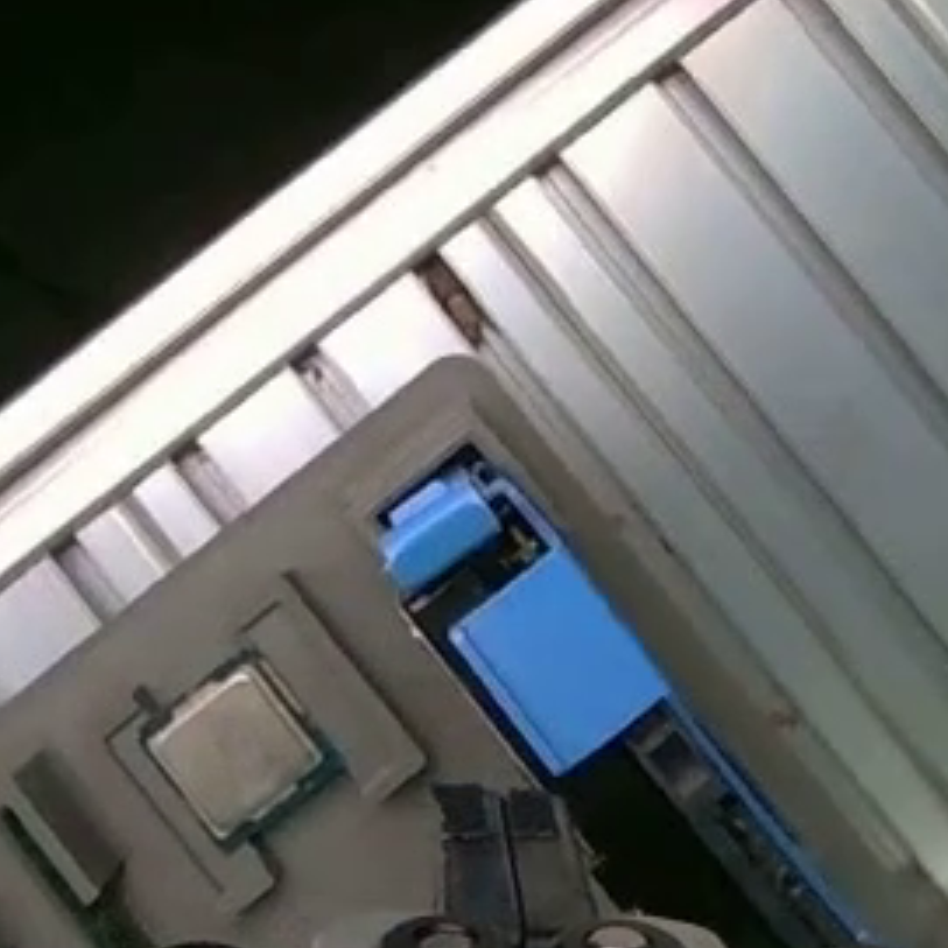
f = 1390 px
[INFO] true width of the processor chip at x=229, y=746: 1.3 inches
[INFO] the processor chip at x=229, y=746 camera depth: 13.2 inches
